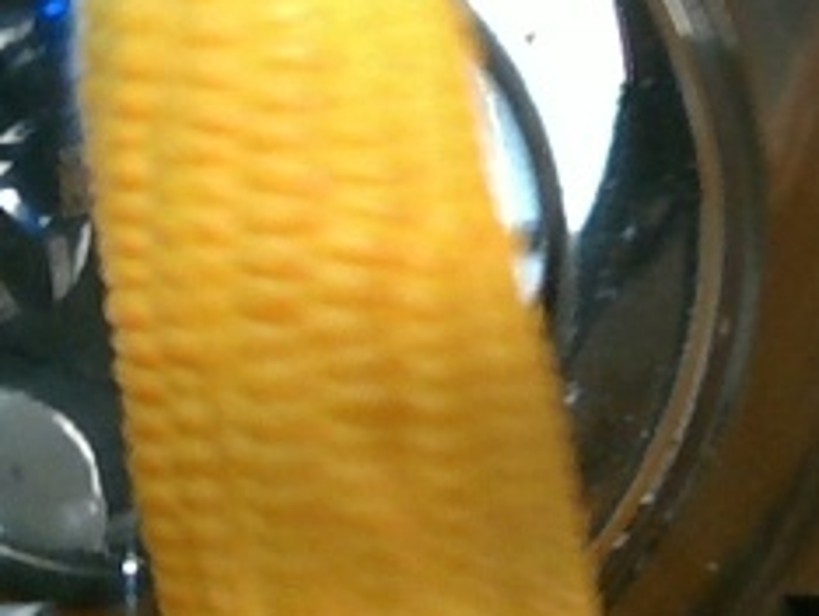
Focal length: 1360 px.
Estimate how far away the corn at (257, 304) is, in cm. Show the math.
Actual span: about 4.8 cm
Opposite edges: (113, 330), (513, 258)
Span in pixels = sqrt((513 - 113)^2 + (330 - 258)^2) = 406 px
Distance from the camera = focal length * actual span / span in pixels = 1360 * 4.8 / 406 = 16.1 cm
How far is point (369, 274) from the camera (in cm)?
15.7
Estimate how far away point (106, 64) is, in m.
0.159
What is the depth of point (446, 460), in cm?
15.8
